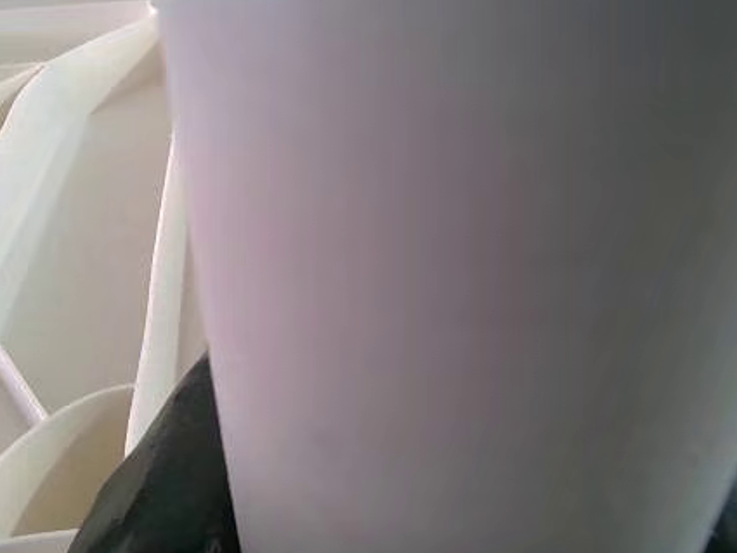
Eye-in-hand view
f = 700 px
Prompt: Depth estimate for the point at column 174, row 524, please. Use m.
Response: 0.058 m

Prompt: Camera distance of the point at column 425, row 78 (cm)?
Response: 4.4 cm

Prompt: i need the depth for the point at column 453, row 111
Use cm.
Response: 4.5 cm

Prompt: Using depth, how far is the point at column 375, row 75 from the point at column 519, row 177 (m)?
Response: 0.011 m

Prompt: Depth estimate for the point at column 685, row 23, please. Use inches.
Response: 1.6 in

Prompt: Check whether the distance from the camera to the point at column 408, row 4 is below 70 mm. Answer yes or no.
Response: Yes

